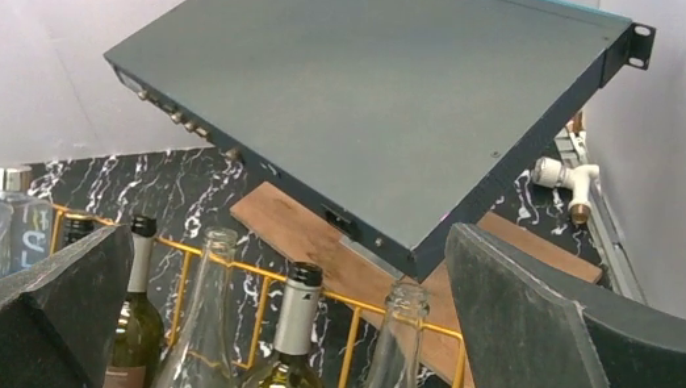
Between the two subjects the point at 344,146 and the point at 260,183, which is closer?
the point at 344,146

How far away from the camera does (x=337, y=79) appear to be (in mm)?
499

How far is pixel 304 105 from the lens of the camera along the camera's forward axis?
48.4 cm

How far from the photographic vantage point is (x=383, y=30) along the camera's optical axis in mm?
533

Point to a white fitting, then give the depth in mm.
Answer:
[567, 178], 786 mm

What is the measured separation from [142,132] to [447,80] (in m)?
0.633

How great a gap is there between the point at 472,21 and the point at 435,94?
101 mm

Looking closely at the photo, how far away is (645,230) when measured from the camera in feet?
2.151

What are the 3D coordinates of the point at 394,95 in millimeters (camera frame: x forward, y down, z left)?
(471, -82, -42)

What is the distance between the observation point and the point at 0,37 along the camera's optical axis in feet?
2.688

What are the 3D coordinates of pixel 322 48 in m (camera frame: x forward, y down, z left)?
(0.535, -0.139, 0.020)

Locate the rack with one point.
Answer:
[355, 307]

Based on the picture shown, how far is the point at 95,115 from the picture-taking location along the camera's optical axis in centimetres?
91.6

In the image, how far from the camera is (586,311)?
0.089 metres

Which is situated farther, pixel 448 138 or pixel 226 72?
pixel 226 72

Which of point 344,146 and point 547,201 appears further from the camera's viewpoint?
point 547,201

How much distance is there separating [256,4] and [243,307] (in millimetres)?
368

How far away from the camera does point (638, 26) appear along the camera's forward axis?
1.570 ft

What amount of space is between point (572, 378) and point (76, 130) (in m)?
0.993
